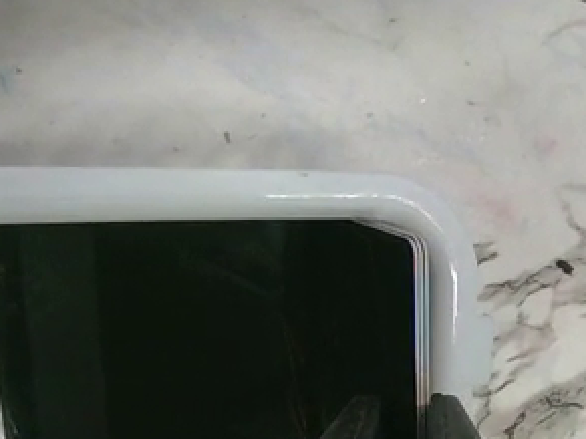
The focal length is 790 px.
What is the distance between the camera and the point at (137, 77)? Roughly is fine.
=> Approx. 17 centimeters.
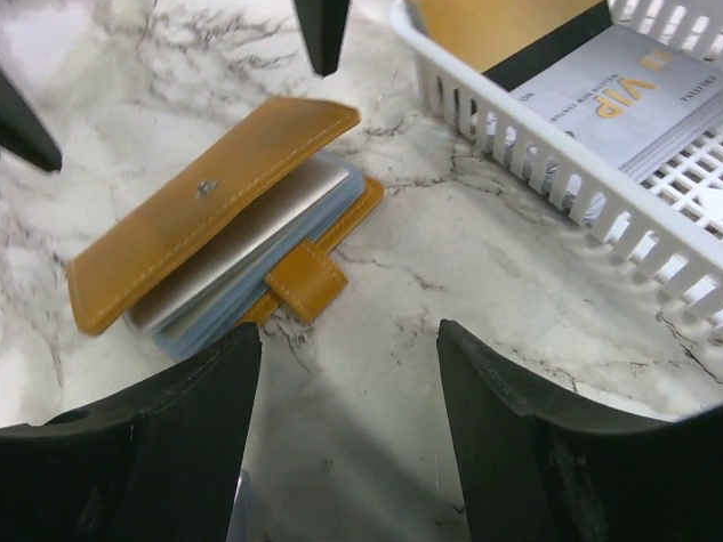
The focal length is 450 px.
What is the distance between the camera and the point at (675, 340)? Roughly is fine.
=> Approx. 14 centimeters.
